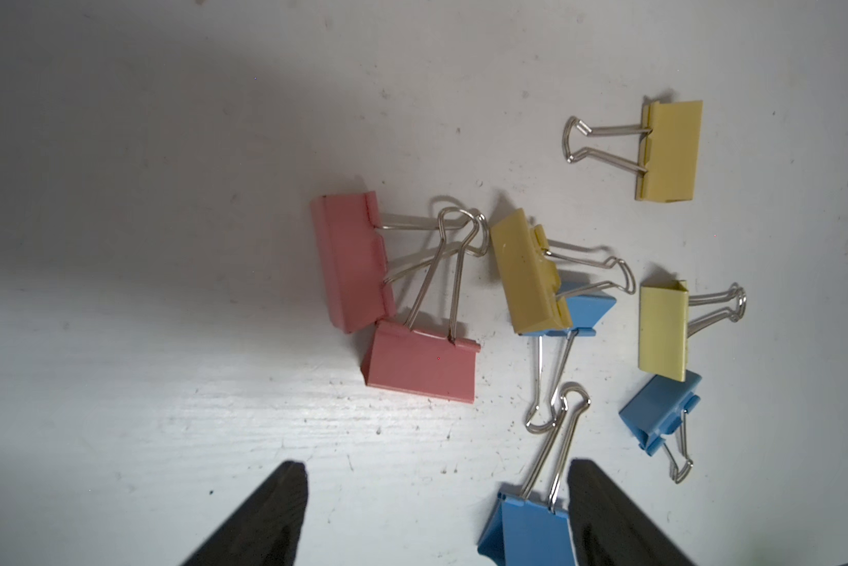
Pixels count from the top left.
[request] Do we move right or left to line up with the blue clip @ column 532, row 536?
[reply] right
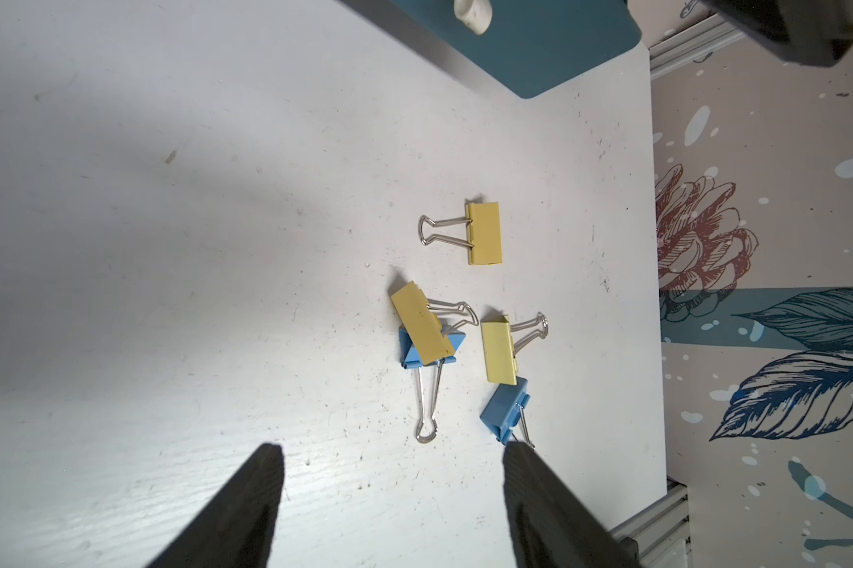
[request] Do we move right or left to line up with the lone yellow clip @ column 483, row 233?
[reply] right
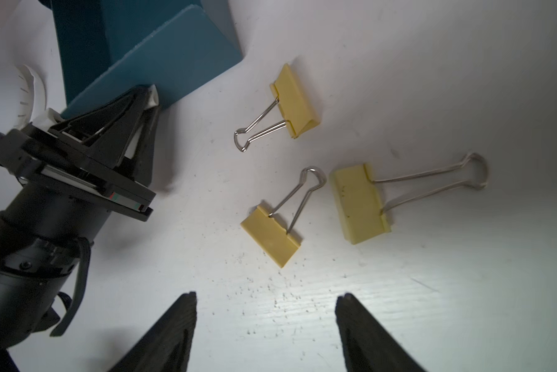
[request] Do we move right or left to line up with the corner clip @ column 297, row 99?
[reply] right
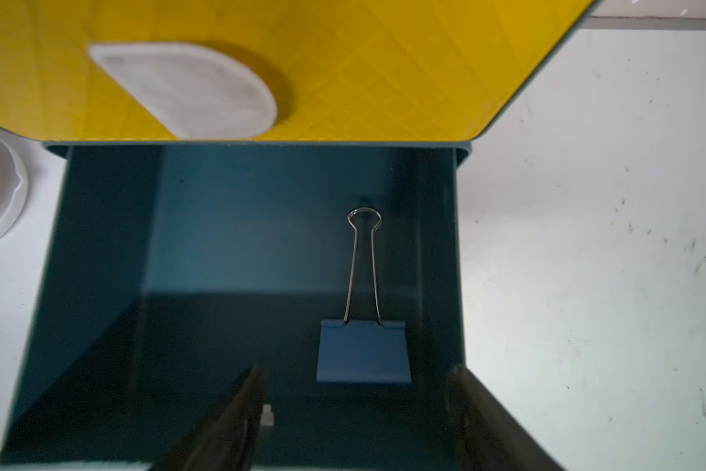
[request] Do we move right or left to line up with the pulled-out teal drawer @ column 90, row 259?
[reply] left
